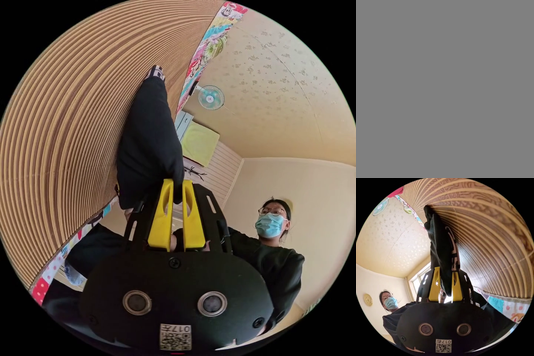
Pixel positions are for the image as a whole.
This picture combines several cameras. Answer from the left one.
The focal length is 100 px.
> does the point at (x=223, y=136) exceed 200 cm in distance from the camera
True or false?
True.
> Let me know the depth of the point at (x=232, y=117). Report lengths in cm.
170.0 cm.
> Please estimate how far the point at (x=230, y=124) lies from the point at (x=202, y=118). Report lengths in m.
0.691 m.
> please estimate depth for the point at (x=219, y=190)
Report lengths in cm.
335.8 cm.
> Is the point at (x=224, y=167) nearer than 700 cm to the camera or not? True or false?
True.
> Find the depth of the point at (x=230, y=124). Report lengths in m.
1.987 m.
